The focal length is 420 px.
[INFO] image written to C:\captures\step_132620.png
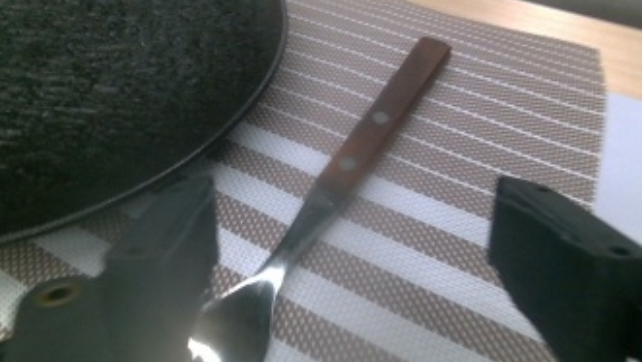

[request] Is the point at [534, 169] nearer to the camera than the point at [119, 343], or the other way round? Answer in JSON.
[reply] {"result": "point at [119, 343]"}
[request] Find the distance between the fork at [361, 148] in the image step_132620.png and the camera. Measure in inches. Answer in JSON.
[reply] {"result_in": 6.0}
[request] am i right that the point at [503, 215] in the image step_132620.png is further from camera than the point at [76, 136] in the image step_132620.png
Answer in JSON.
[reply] {"result": false}
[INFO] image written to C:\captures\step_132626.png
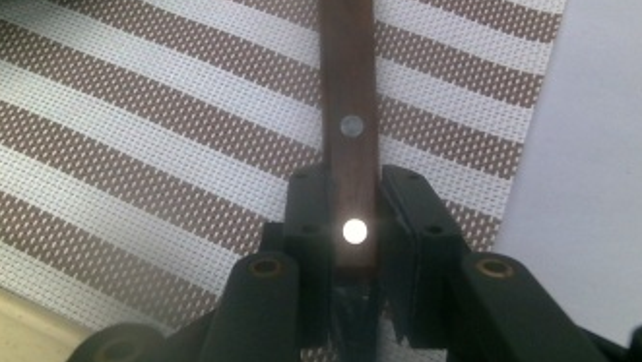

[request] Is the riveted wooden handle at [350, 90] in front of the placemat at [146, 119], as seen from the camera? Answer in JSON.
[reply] {"result": true}
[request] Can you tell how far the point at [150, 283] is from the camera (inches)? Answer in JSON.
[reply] {"result_in": 4.2}
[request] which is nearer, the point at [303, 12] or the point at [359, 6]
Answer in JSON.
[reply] {"result": "point at [359, 6]"}
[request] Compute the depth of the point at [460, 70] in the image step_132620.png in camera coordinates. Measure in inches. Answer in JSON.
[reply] {"result_in": 7.7}
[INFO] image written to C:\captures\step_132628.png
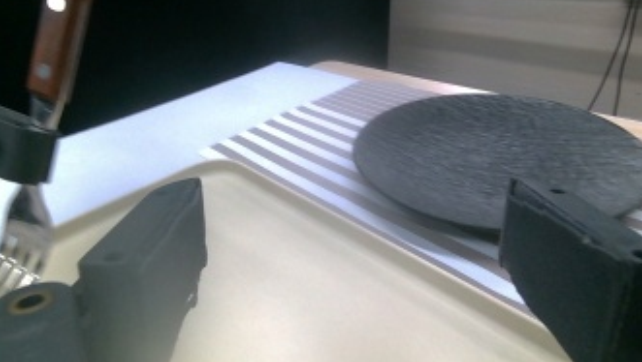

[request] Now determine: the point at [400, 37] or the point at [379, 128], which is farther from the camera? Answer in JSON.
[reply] {"result": "point at [400, 37]"}
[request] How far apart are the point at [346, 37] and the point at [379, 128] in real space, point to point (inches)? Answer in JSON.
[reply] {"result_in": 36.7}
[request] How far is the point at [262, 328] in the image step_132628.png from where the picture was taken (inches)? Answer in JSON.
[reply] {"result_in": 8.7}
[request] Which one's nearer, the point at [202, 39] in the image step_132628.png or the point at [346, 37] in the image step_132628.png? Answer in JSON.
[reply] {"result": "point at [202, 39] in the image step_132628.png"}
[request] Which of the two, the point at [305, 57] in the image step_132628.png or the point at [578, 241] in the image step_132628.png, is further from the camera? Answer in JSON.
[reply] {"result": "point at [305, 57] in the image step_132628.png"}
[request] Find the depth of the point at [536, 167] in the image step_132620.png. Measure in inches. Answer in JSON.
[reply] {"result_in": 6.4}
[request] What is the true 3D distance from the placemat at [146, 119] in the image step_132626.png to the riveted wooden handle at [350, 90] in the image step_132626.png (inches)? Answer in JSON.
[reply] {"result_in": 2.4}
